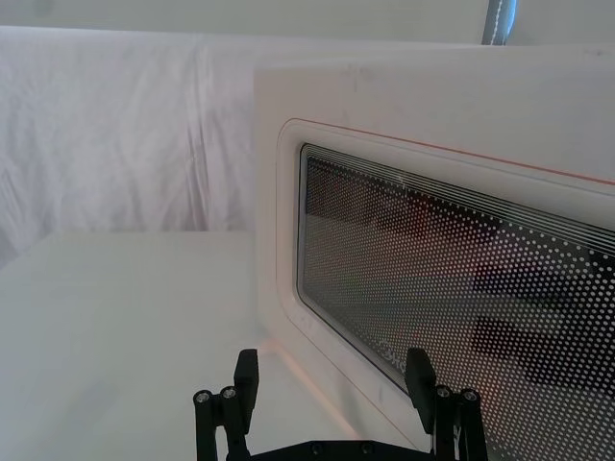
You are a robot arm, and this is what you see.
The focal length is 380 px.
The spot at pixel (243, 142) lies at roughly 66.7 centimeters from the camera.
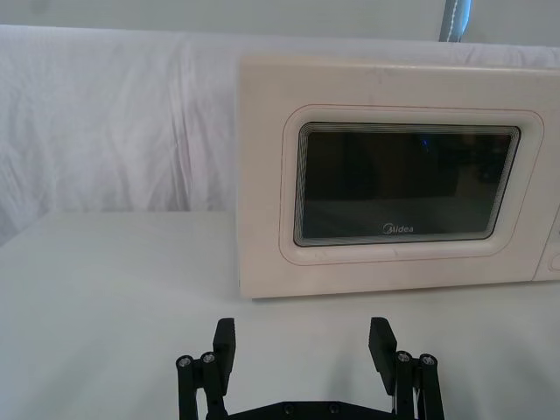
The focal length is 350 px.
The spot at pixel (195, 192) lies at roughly 70.9 centimeters from the camera.
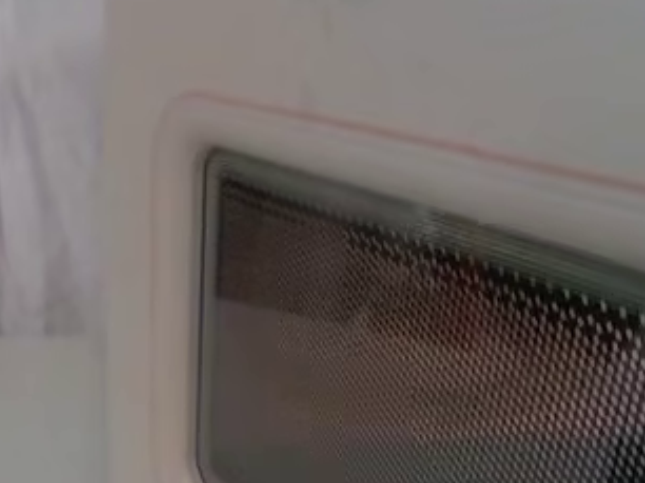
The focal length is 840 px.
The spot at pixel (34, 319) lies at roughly 69.3 centimeters from the camera.
